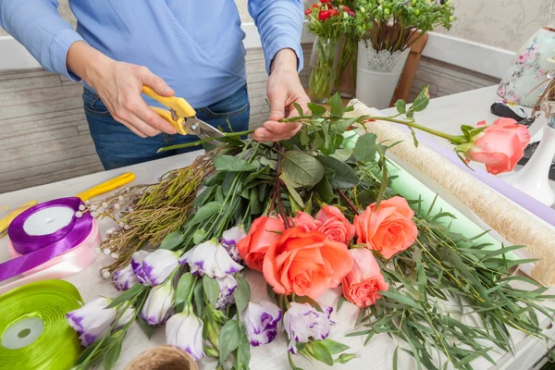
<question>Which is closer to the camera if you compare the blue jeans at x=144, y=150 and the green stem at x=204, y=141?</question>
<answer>green stem</answer>
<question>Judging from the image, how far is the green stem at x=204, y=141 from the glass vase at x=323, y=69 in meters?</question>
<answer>0.804</answer>
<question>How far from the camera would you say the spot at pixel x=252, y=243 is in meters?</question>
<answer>0.474</answer>
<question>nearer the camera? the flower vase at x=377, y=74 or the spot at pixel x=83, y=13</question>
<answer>spot at pixel x=83, y=13</answer>
